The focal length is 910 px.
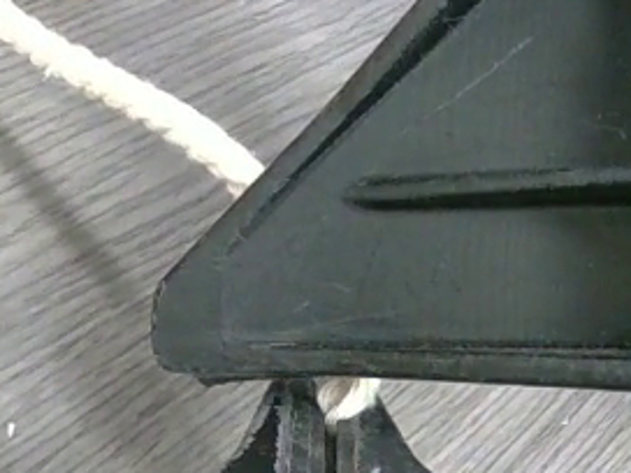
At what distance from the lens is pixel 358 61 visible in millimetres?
251

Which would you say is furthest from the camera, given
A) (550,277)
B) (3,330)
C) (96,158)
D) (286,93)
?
(286,93)

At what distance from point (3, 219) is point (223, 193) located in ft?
0.165

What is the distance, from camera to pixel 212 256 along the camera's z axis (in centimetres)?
12.6

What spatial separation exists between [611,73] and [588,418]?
15.1 cm

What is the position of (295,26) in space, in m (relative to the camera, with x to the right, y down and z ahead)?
(-0.005, -0.056, 0.247)

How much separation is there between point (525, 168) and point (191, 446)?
10.7 centimetres

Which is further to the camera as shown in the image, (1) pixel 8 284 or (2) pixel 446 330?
(1) pixel 8 284

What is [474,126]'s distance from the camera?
0.114 metres

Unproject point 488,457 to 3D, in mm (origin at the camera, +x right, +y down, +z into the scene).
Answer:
(42, 54, 220)

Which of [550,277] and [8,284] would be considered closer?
[550,277]

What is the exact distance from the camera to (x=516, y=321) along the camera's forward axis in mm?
112

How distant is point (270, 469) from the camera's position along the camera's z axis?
102mm

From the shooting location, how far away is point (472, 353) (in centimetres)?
11.0

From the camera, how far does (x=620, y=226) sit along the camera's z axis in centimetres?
10.6

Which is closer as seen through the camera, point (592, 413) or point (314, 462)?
point (314, 462)

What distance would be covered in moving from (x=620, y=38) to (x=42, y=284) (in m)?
0.128

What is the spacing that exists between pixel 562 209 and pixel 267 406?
0.167 feet

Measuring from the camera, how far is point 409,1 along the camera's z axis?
26.9 cm

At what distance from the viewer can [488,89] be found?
11.4 centimetres

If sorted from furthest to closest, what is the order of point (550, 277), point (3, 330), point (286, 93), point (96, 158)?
point (286, 93), point (96, 158), point (3, 330), point (550, 277)

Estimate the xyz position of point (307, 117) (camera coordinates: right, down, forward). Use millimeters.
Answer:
(-2, -30, 236)
